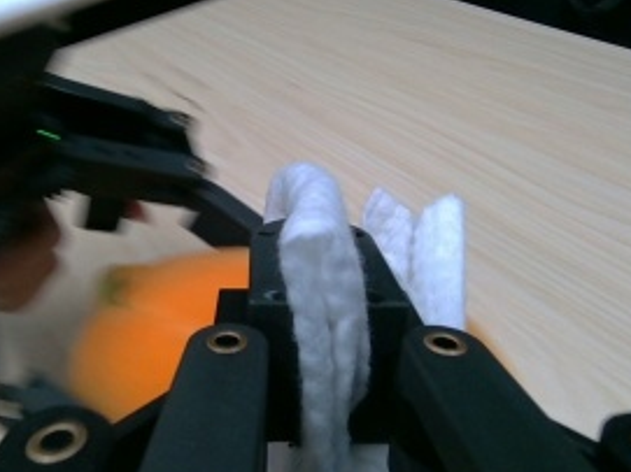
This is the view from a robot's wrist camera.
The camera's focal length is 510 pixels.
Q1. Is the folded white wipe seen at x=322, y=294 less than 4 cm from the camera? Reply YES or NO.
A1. NO

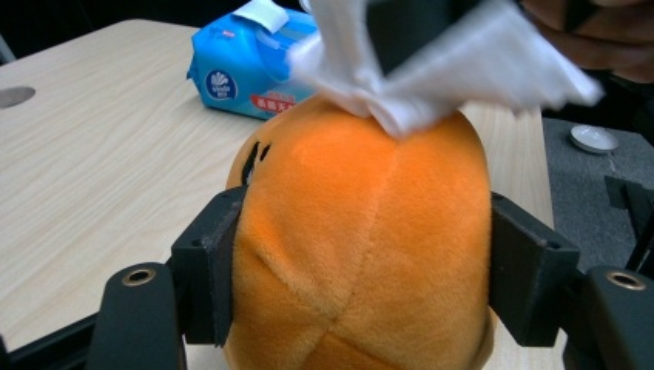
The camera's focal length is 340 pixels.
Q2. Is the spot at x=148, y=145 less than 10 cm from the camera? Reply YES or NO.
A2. NO

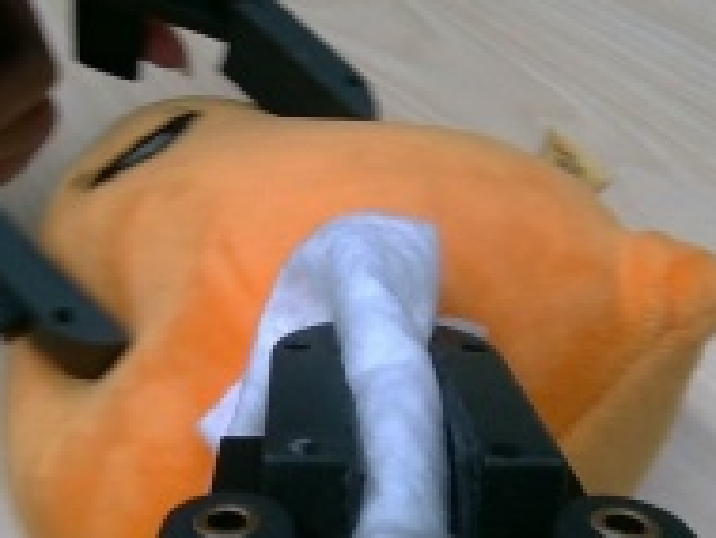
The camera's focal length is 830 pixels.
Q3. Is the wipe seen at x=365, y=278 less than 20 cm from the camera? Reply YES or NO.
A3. YES

